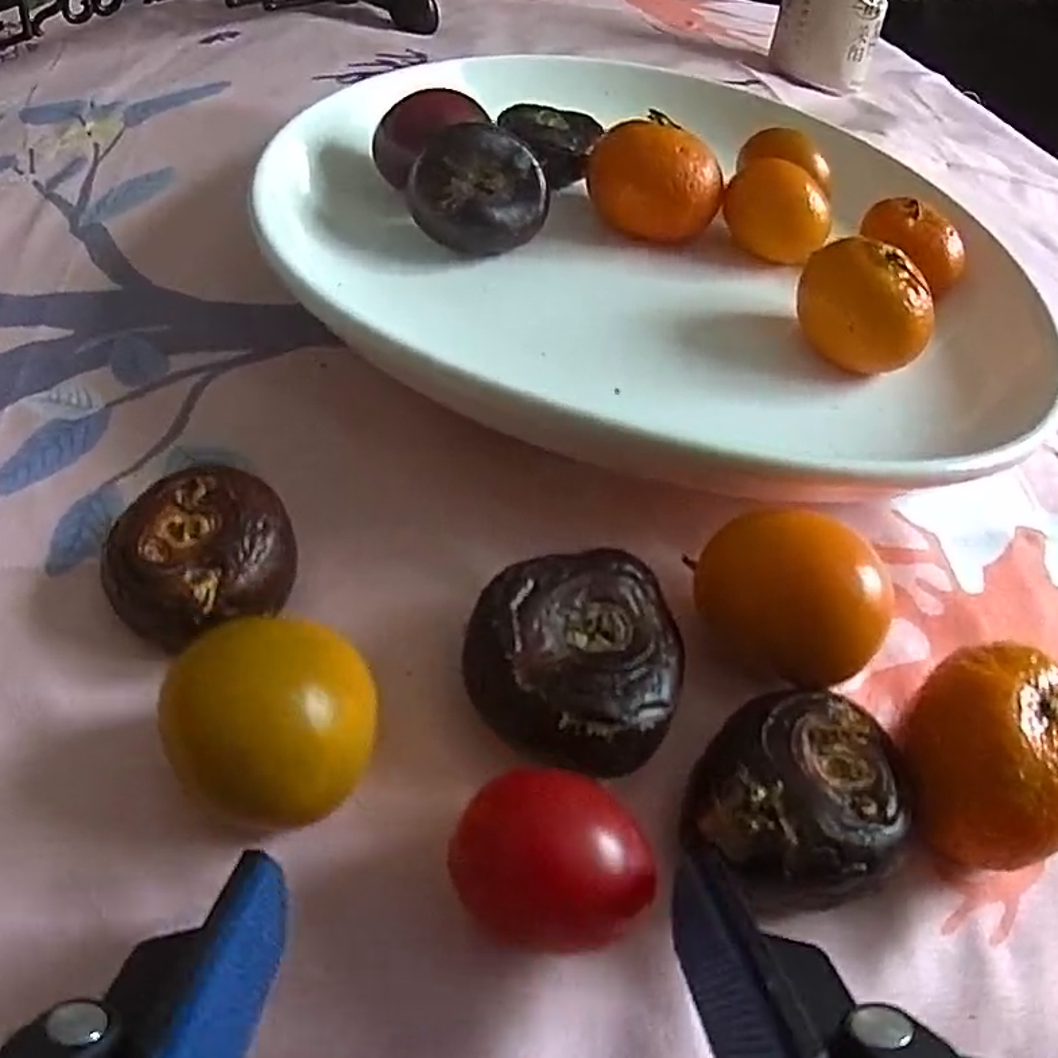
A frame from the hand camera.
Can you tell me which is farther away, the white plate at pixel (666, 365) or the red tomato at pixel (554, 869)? the white plate
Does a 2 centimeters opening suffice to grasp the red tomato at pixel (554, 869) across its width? no
